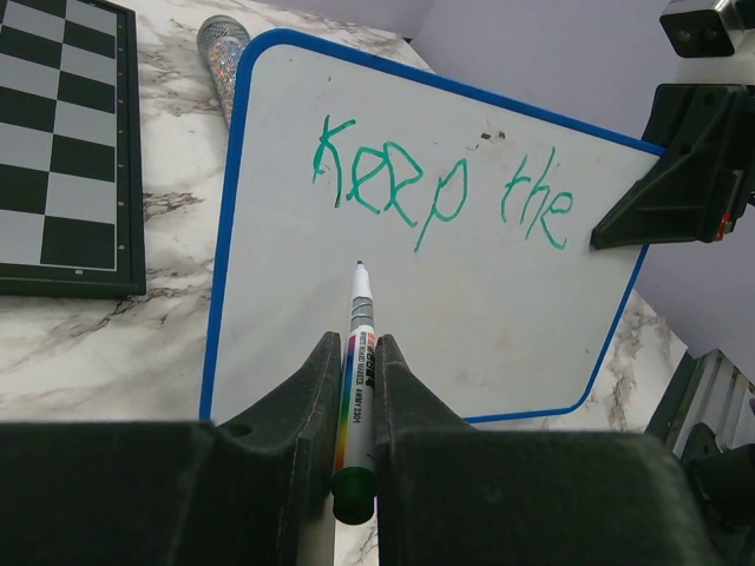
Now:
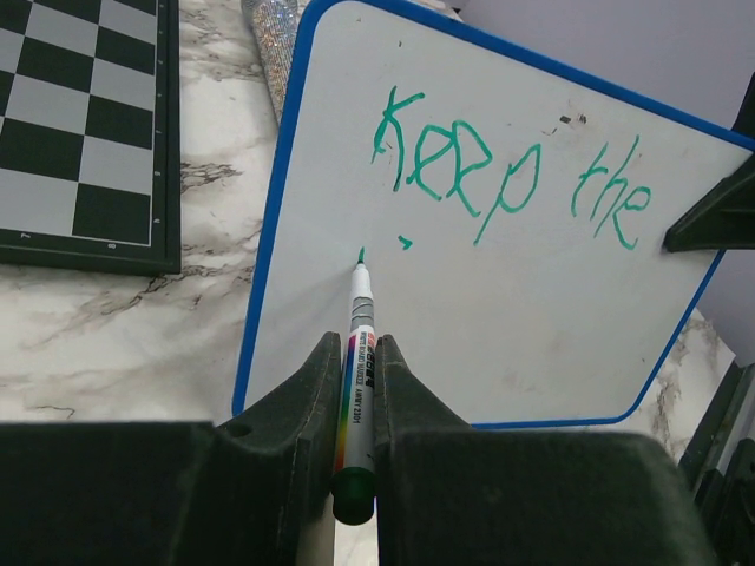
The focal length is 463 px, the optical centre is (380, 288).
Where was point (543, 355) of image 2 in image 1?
[491, 351]
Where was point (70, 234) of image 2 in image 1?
[38, 262]
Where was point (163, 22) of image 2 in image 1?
[122, 65]
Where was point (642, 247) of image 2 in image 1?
[571, 246]
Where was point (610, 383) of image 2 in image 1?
[559, 375]
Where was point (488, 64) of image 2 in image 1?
[411, 92]
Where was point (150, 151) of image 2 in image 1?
[113, 183]
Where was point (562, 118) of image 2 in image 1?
[482, 135]
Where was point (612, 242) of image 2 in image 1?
[543, 243]
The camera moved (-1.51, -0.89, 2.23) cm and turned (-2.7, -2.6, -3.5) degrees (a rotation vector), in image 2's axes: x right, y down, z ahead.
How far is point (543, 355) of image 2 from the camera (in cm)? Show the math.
Same point in image 1: (491, 351)
Lens distortion: small
Corrected for the turn = (491, 351) rotated by (2.7, 2.6, 3.5) degrees = (509, 337)
Parallax in x = 509 - 543 = -34 px
Pixels from centre = 509 - 380 = 129 px
Depth = (focal length * move right - pixels from centre * move ahead) / parallax = (463 * (-1.51) - 129 * 2.23) / (-34) = (-699.13 - 287.67) / (-34) = -986.8 / (-34) = 29.0 cm
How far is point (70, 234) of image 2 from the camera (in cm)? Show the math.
Same point in image 1: (38, 262)
Lens distortion: small
Corrected for the turn = (38, 262) rotated by (2.7, 2.6, 3.5) degrees = (71, 222)
Parallax in y = 222 - 234 = -12 px
Pixels from centre = 222 - 288 = -66 px
Depth = (focal length * move down - pixels from centre * move ahead) / parallax = (463 * (-0.89) - (-66) * 2.23) / (-12) = (-412.07 - (-147.18)) / (-12) = -264.89 / (-12) = 22.1 cm
